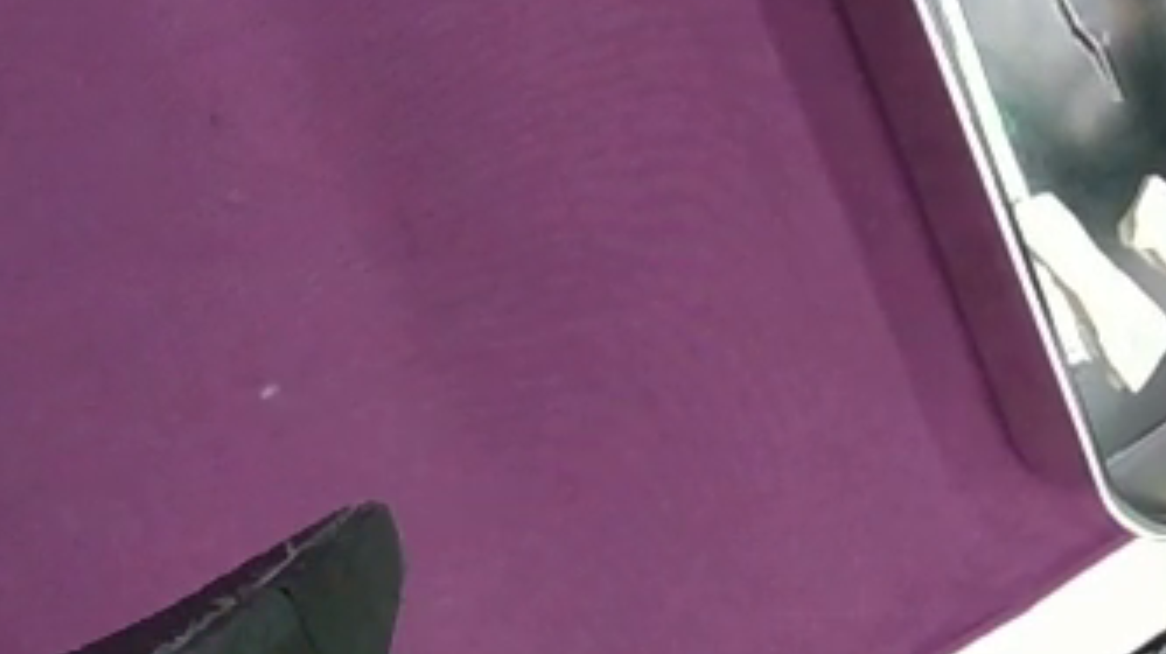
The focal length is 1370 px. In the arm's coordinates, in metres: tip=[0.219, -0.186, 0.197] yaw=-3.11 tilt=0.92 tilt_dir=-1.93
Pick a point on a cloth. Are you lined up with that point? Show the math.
Cloth: at (253, 64)
Spot straight below the gripper: (454, 426)
Gap right in the picture ≈ -0.042 m
Gap up in the picture ≈ 0.079 m
Picture right, in the arm's axes = (cos(yaw), sin(yaw)) = (cos(-3.11), sin(-3.11)) = (-1.000, -0.032)
Picture up, in the arm's axes = (-sin(yaw), cos(yaw)) = (0.032, -1.000)
Move = gap right * picture right + gap up * picture up = -0.042 * (-1.000, -0.032) + 0.079 * (0.032, -1.000) = (0.045, -0.078) m
Goal = tip + move = (0.219, -0.186) + (0.045, -0.078) = (0.264, -0.264) m
Length of the move = sqrt(0.045^2 + (-0.078)^2) = 0.090 m
Lined up (within 0.02 m)? 0.090 >= 0.02, so no
